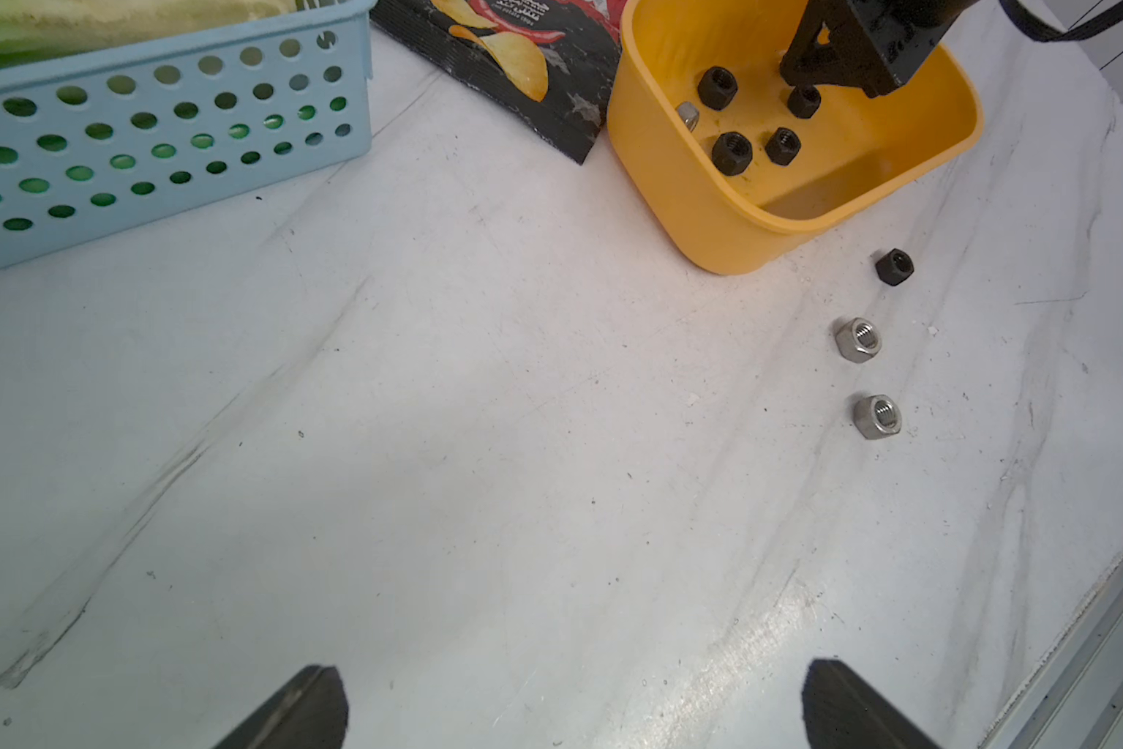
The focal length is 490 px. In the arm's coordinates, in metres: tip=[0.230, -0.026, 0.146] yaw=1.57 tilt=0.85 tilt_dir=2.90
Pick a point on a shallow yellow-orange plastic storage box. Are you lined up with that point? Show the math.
Shallow yellow-orange plastic storage box: at (690, 211)
Going straight down, the gripper lands at: (476, 632)
Gap right in the image ≈ 0.104 m
Gap up in the image ≈ 0.199 m
Image right, in the arm's axes = (cos(yaw), sin(yaw)) = (cos(1.57), sin(1.57)) = (0.001, 1.000)
Image up, in the arm's axes = (-sin(yaw), cos(yaw)) = (-1.000, 0.001)
Move = gap right · image right + gap up · image up = 0.104 · (0.001, 1.000) + 0.199 · (-1.000, 0.001) = (-0.199, 0.104) m
New position = tip + move = (0.230, -0.026) + (-0.199, 0.104) = (0.031, 0.078) m
Distance to move = √((-0.199)² + 0.104²) = 0.225 m
Lined up (within 0.02 m)? 0.225 ≥ 0.02, so no
